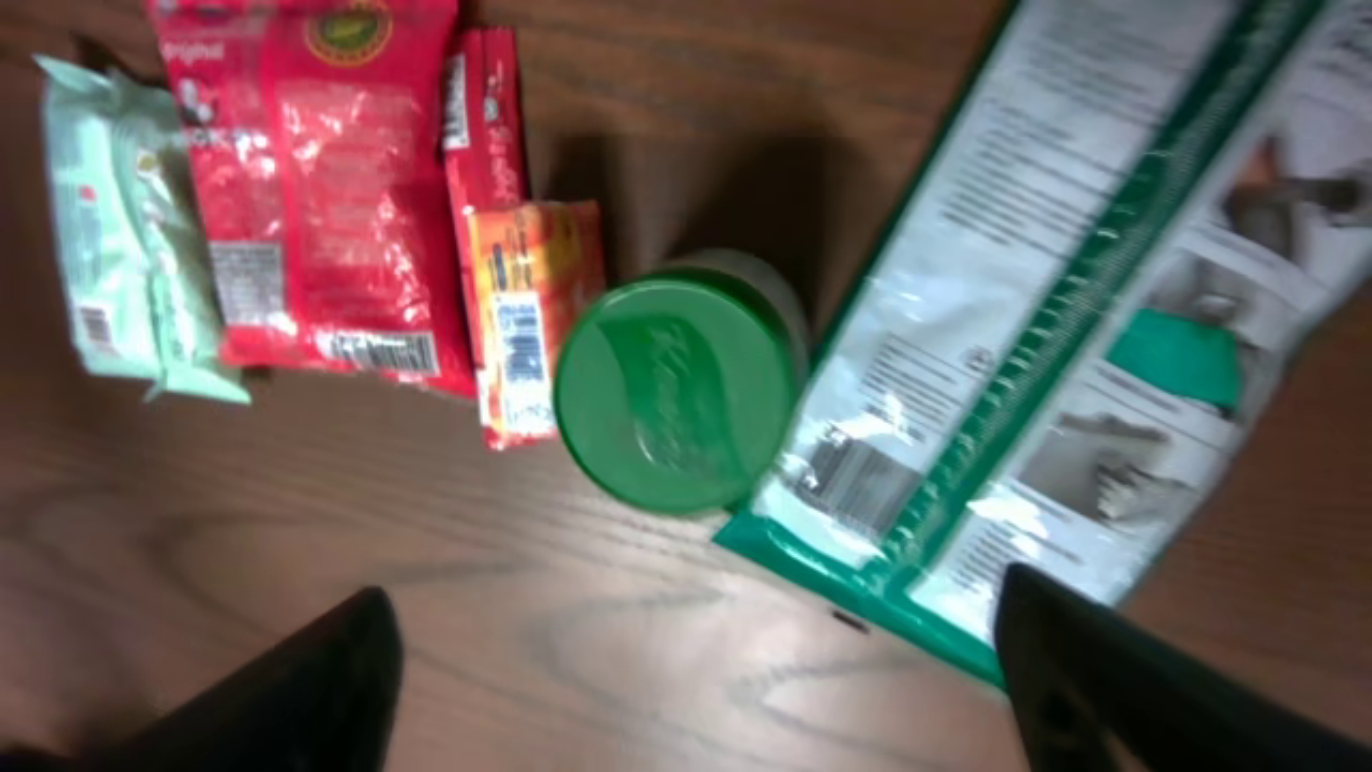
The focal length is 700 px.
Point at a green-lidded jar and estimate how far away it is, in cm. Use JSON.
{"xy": [682, 363], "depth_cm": 17.7}
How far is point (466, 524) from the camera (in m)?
0.306
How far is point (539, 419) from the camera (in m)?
0.227
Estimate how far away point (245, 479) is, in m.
0.325
